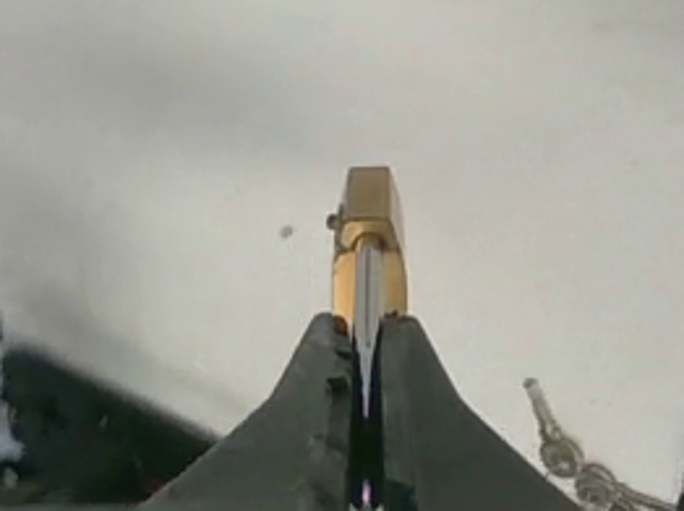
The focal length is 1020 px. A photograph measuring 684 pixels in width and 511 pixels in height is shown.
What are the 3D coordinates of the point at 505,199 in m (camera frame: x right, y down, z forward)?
(0.063, -0.022, 0.390)

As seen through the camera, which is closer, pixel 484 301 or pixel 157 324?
pixel 484 301

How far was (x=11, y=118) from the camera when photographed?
0.55 m

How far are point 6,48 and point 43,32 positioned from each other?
3.3 centimetres

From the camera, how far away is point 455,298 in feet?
1.38

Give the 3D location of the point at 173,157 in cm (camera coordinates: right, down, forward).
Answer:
(-8.1, -4.7, 49.1)

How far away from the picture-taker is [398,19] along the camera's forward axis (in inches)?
15.36

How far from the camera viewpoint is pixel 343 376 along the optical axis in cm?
11.6

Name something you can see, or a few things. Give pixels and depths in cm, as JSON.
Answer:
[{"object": "keys", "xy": [578, 465], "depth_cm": 41.2}]

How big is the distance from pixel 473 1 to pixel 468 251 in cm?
10.0

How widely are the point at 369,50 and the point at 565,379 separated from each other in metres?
0.15

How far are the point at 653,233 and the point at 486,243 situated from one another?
0.227 feet

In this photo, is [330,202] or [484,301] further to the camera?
[330,202]

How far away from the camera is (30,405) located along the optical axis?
634 millimetres

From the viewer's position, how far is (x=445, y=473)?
0.09 m

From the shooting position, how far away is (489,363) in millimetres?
422

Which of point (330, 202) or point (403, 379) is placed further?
point (330, 202)

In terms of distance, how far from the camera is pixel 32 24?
20.39 inches
